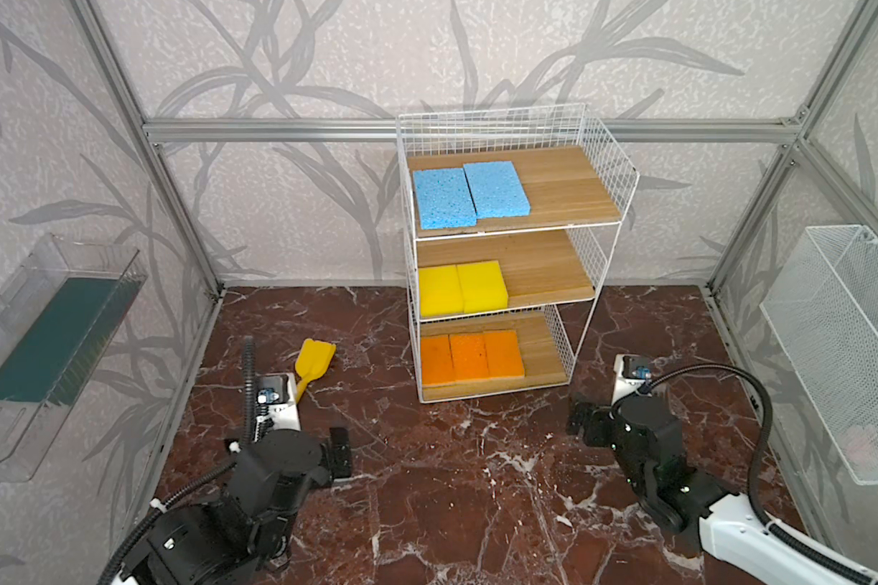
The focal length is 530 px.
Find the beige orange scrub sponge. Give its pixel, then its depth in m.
(444, 357), 1.068 m
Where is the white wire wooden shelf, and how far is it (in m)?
(514, 215), 0.744 m
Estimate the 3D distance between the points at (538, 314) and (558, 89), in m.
0.46
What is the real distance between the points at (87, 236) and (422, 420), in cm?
64.6
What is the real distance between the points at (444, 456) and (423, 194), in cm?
47.3
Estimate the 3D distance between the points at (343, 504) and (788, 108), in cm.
106.1
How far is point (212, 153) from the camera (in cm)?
101.9
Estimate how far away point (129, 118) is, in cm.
91.8
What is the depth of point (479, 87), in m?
0.93
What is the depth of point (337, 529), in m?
0.88
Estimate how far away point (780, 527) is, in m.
0.53
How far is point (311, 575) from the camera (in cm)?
82.9
